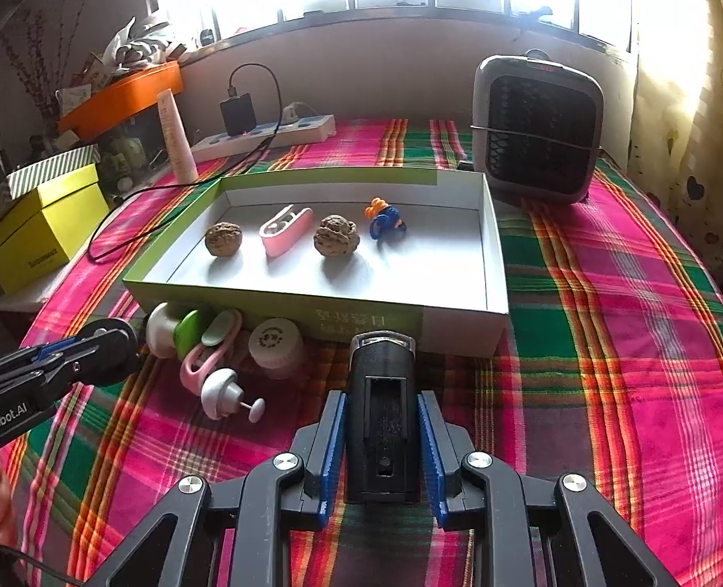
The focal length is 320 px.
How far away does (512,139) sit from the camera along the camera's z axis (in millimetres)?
225

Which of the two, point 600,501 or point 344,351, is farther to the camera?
point 344,351

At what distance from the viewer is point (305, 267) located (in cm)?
21.4

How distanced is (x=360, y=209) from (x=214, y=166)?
312mm

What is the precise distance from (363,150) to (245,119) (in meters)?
0.23

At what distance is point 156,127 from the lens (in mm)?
474

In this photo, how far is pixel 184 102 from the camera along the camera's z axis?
0.52 m

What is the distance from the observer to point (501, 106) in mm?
212

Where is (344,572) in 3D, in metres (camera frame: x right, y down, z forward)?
(-0.008, 0.107, 0.087)

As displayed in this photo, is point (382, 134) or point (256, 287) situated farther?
point (382, 134)

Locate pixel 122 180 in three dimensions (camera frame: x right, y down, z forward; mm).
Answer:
(-468, -232, 464)

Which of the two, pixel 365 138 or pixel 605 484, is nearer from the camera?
pixel 605 484

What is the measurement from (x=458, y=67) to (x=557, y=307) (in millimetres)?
501

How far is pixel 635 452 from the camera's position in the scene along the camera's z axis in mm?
97

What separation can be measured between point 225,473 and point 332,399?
71 millimetres

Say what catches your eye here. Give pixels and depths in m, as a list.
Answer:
- rigid black plastic block (380, 413): 0.102 m

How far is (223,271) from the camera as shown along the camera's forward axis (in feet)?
0.73

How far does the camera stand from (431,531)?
97mm
